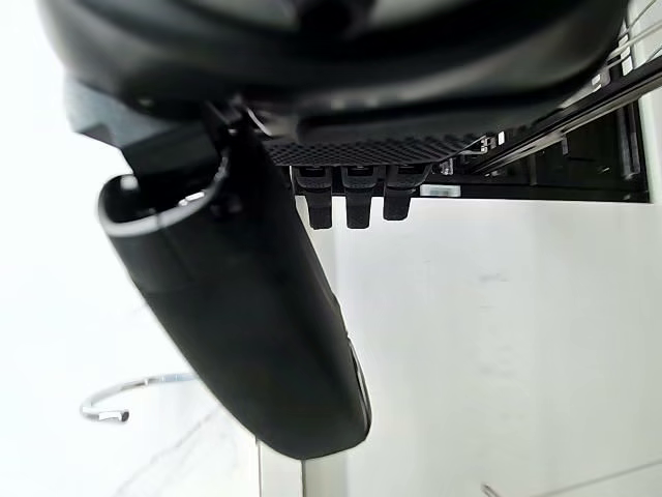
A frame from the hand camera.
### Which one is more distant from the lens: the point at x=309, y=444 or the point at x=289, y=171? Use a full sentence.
Between the point at x=309, y=444 and the point at x=289, y=171, the more distant from the lens is the point at x=289, y=171.

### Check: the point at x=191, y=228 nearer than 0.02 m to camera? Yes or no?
No

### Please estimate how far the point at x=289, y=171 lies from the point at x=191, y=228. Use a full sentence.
The point at x=289, y=171 and the point at x=191, y=228 sit about 0.084 m from each other.

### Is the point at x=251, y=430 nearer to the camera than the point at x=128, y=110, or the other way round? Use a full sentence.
Looking at the point at x=128, y=110 and the point at x=251, y=430, what sits nearer the lens is the point at x=128, y=110.

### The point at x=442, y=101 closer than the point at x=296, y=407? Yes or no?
Yes

